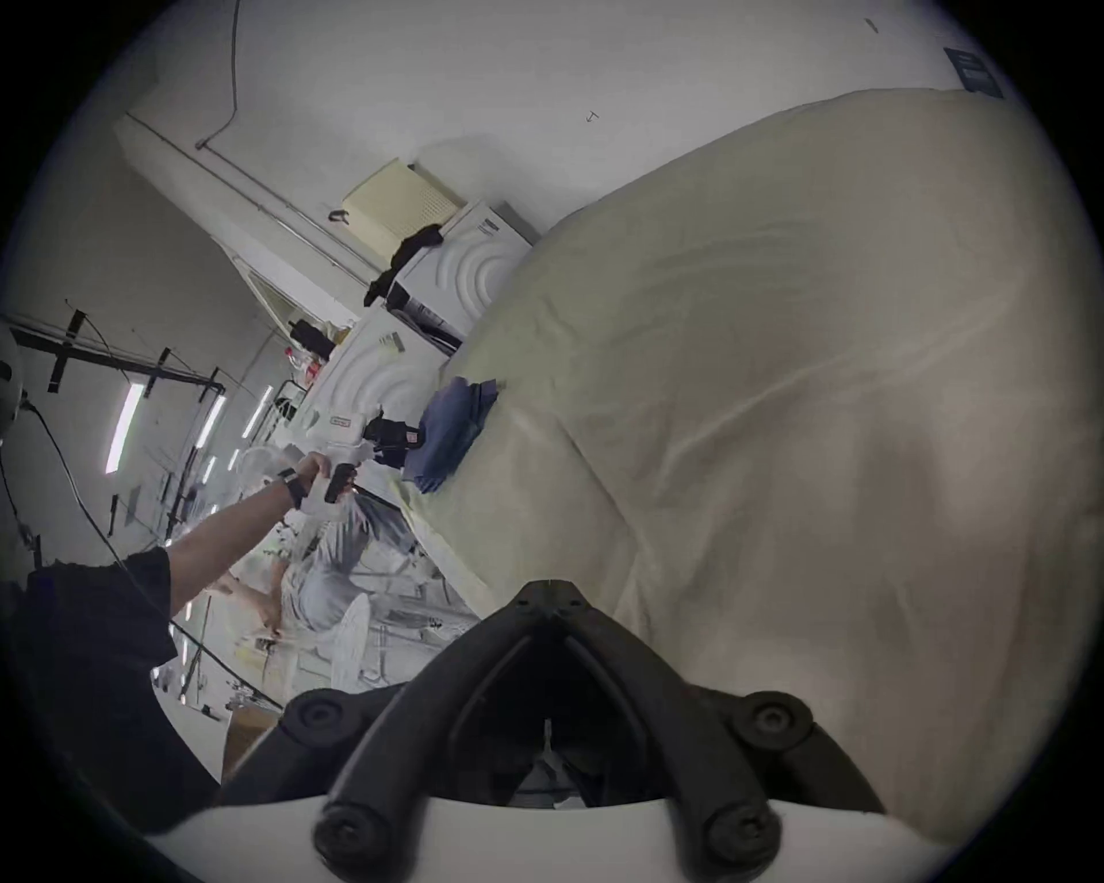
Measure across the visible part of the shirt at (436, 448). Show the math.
Physical size ≈ 17.9 cm
Endpoints: (415, 486), (474, 383)
Size in the image = √((474 - 415)² + (486 - 383)²) = 119 px
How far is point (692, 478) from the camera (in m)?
0.182
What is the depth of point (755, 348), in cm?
19.1
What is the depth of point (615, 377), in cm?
29.3
